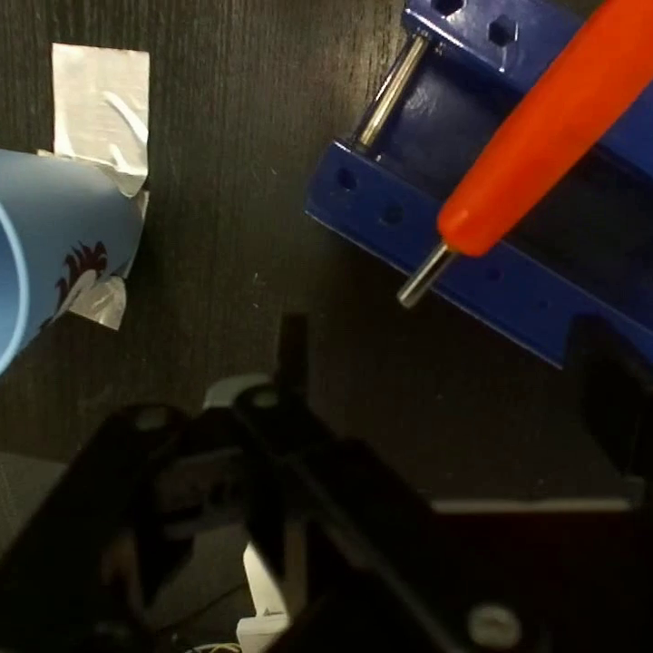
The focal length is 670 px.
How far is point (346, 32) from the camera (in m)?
0.30
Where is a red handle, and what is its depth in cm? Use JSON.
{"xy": [622, 48], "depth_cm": 14.1}
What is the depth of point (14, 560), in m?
0.08
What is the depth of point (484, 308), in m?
0.25
